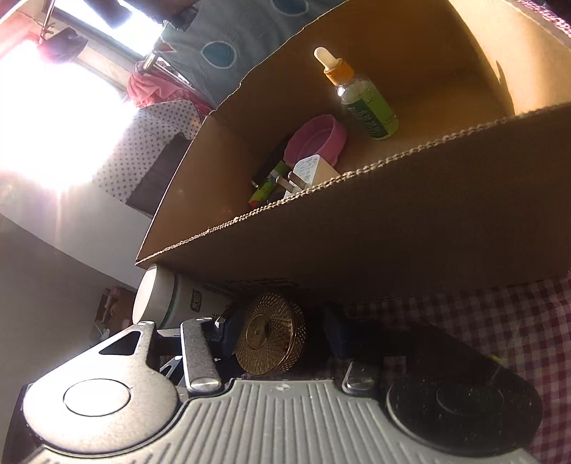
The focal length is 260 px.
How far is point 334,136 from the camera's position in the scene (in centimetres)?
22.7

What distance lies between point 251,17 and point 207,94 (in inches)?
24.22

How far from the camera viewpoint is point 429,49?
0.159 metres

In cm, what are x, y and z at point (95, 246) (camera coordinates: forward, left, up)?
(75.7, 64.8, -0.8)

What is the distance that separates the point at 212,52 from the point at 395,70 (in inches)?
58.52

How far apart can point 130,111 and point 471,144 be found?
2070 mm

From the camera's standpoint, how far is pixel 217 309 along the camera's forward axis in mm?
189

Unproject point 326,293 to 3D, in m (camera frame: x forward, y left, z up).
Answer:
(0.153, -0.025, -0.029)

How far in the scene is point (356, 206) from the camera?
0.066 m

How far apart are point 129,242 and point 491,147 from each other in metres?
1.017

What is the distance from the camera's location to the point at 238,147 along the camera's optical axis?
1.043 ft

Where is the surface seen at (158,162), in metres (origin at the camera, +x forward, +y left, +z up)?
(1.046, 0.550, 0.356)

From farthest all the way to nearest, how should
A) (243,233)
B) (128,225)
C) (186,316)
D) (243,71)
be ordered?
(243,71) > (128,225) > (186,316) > (243,233)

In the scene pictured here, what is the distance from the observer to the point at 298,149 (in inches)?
10.87

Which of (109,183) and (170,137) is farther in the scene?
(170,137)

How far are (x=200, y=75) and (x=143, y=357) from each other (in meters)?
1.753

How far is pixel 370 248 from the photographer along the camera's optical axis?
0.286 feet

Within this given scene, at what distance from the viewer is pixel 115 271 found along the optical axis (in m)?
0.799

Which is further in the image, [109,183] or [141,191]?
[141,191]

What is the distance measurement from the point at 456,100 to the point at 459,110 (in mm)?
15

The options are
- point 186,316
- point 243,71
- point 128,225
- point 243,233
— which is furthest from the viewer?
point 243,71

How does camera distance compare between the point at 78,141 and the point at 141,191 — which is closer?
the point at 141,191

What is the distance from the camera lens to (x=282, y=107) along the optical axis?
10.59 inches
